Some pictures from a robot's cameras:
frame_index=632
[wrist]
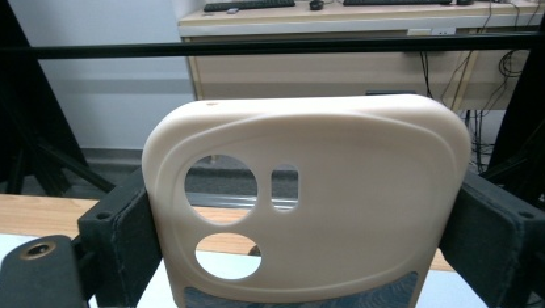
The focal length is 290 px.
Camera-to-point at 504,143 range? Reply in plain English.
The depth is 1.022 metres.
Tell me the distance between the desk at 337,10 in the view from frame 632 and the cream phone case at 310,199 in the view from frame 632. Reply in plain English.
Close to 1.292 metres.
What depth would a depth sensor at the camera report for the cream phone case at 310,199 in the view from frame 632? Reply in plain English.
0.074 metres.
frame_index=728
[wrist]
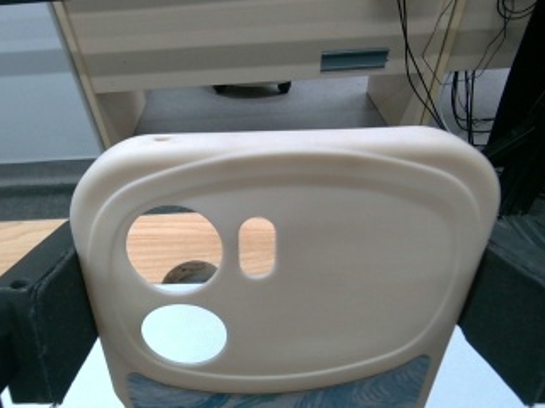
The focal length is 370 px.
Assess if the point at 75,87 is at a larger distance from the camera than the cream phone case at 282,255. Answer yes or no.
yes
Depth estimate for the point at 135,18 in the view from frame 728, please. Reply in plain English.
Around 1.091 metres.
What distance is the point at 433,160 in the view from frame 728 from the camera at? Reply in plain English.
0.069 metres, roughly.
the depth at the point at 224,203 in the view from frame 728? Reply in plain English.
It's about 0.068 metres away.
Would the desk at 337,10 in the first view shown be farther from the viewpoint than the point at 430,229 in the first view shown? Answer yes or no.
yes
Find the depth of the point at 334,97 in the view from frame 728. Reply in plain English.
The camera is 1.892 metres from the point at 334,97 in the view from frame 728.
